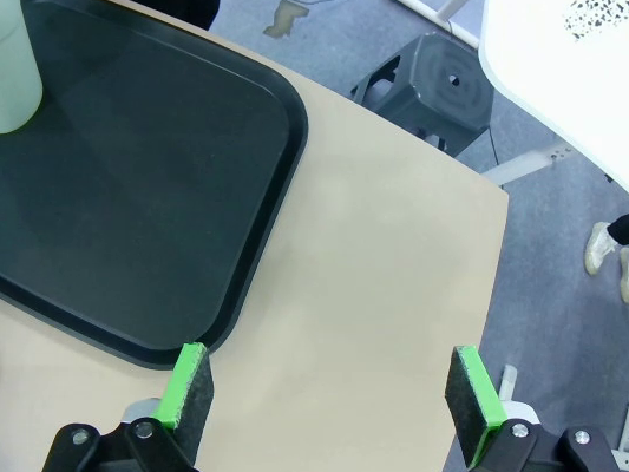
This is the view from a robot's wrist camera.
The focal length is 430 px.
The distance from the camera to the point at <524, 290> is 149.8 cm.
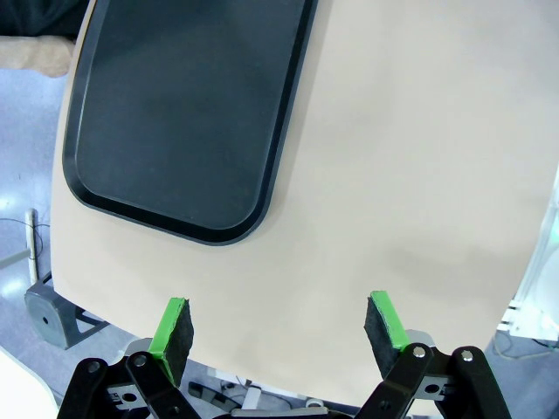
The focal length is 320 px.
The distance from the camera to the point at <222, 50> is 28.2 cm.
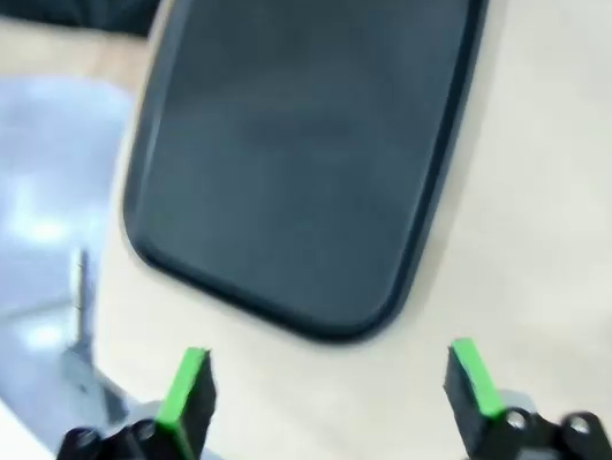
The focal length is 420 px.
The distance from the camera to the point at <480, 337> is 26.0 cm.
